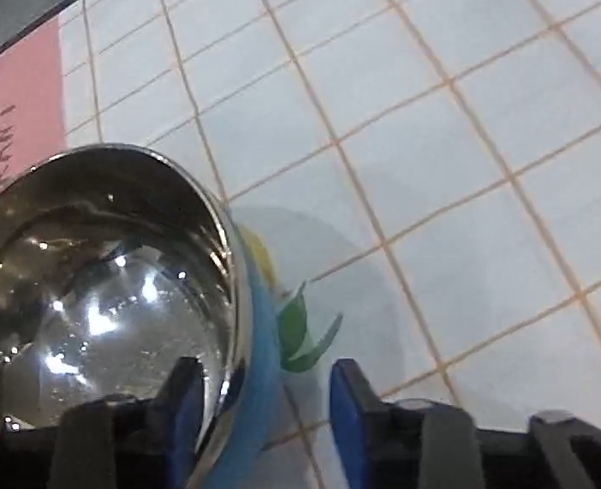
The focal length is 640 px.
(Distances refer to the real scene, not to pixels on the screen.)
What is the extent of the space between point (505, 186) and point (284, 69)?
0.363ft

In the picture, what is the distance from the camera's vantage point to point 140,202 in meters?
0.178

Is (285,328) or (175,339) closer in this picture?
(175,339)

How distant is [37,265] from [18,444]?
0.113 metres

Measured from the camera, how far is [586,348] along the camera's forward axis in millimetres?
179

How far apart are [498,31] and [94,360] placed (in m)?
0.190

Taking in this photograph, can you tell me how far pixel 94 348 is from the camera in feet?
0.618

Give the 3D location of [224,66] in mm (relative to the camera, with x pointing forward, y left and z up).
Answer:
(282, 34, 80)

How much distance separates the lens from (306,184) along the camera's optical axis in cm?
24.0

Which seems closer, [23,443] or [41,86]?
[23,443]

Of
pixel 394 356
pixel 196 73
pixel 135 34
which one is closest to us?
pixel 394 356

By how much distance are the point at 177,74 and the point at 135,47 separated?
41 mm

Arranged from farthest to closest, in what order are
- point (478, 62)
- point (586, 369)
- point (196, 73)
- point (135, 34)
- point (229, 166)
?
point (135, 34) > point (196, 73) > point (229, 166) > point (478, 62) > point (586, 369)

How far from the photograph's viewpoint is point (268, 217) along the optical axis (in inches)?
9.50

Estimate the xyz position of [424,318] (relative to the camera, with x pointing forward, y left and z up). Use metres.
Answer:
(0.203, -0.040, -0.024)

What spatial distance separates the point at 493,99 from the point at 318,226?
8.0 cm

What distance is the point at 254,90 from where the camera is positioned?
270mm

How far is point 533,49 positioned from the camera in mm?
225

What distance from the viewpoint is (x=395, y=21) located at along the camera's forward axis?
25.5 cm

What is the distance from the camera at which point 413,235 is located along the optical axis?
216mm

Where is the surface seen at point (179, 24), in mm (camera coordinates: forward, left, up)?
(309, 61, 111)

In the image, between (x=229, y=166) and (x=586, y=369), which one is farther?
(x=229, y=166)

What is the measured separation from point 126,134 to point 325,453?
174 millimetres
